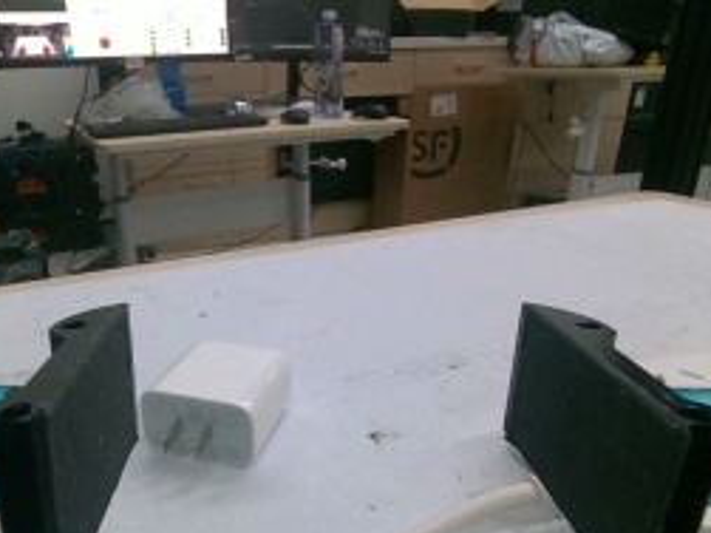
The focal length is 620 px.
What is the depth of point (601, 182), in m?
2.204
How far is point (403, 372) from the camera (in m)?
0.302
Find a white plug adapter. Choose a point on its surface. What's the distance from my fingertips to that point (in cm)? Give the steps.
Where the fingertips would meet: pixel (324, 350), depth ≈ 11.2 cm
White plug adapter: pixel (213, 406), depth ≈ 22.9 cm
Forward = object depth - fingertip depth = 22.9 - 11.2 = 11.7 cm
Right of the fingertips ≈ -3.1 cm
Down from the fingertips ≈ 2.3 cm
Straight-line distance = sqrt(forward^2 + right^2 + down^2) = sqrt(11.7^2 + (-3.1)^2 + 2.3^2) = 12.3 cm
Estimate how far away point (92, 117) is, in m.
1.532
